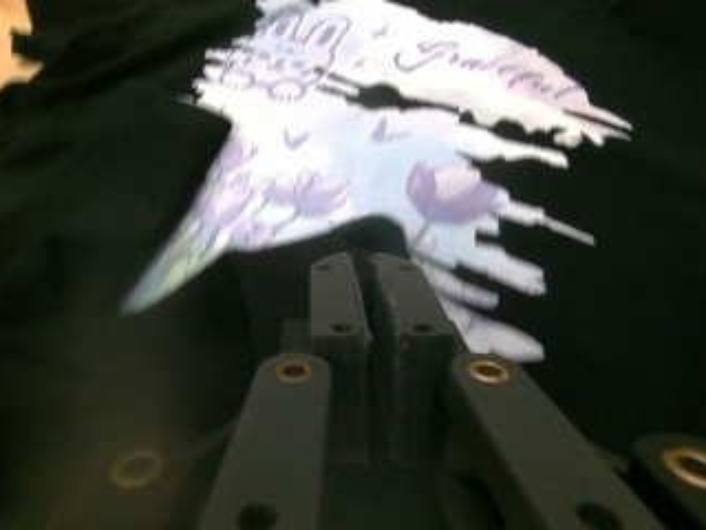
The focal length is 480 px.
<question>Who is nearer to the camera, the spot at x=504, y=221 or the spot at x=585, y=418?</question>
<answer>The spot at x=585, y=418</answer>
<question>Which object has the greater depth, the spot at x=667, y=89 or the spot at x=614, y=213?</question>
<answer>The spot at x=667, y=89</answer>
<question>What's nearer the camera in this picture, the black shirt at pixel x=689, y=274 or the spot at x=563, y=25?</question>
<answer>The black shirt at pixel x=689, y=274</answer>
<question>How much distance separates the camera from the spot at x=193, y=458?</question>
<answer>Approx. 0.058 m</answer>
<question>What's the depth to the spot at x=237, y=197?</question>
<answer>Approx. 0.198 m</answer>
<question>Estimate, in the real 3D scene, the distance from the spot at x=193, y=458 to the black shirt at pixel x=689, y=274.</question>
<answer>Approx. 0.163 m</answer>
